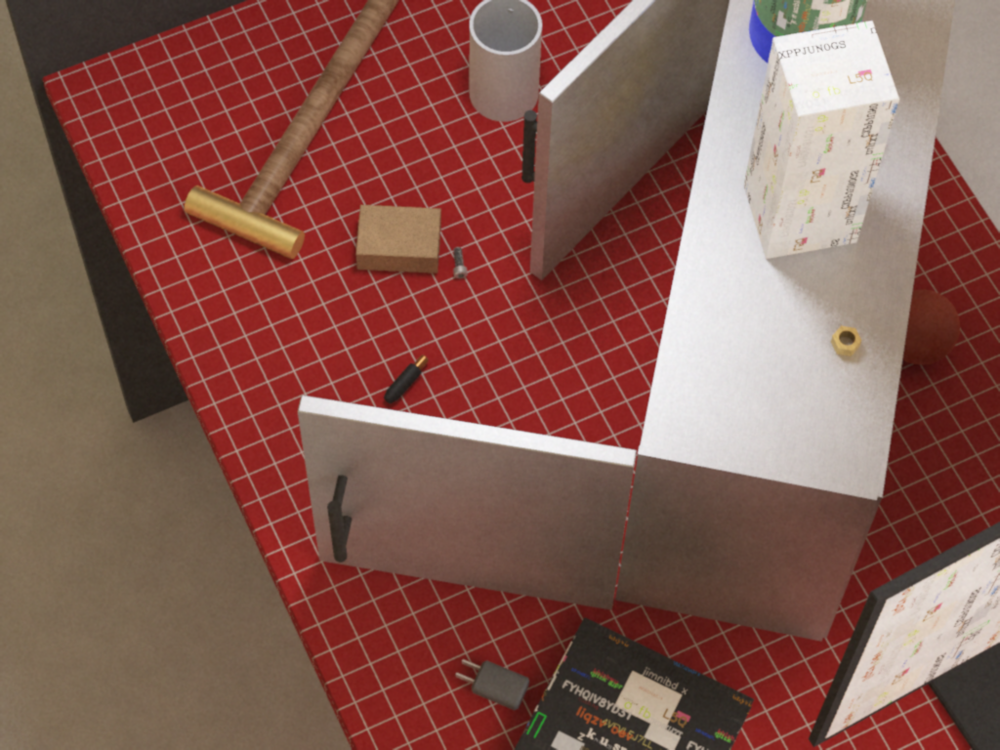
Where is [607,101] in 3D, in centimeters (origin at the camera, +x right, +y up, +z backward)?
(9.1, 23.0, -195.0)

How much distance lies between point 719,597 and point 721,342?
0.876 feet

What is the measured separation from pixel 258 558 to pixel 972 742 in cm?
111.5

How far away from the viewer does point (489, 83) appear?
2.134 m

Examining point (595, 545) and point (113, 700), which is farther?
point (113, 700)

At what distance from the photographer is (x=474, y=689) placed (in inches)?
75.54

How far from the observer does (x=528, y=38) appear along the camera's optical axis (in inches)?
84.86

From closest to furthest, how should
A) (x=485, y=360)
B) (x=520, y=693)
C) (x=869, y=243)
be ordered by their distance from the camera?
(x=869, y=243), (x=520, y=693), (x=485, y=360)

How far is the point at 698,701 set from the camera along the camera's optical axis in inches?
75.15

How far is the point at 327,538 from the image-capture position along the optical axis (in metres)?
1.931

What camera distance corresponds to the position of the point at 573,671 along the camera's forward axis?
191.9 cm

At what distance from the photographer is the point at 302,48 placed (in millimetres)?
2220

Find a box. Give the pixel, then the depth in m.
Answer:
(398, 238), 2.093 m

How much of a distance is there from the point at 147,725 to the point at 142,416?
1.297 feet

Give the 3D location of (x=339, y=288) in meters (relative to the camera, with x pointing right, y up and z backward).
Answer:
(-0.146, 0.078, -2.102)

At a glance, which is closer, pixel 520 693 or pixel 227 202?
pixel 520 693

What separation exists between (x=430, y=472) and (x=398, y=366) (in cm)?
30.5

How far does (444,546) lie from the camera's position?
1902mm
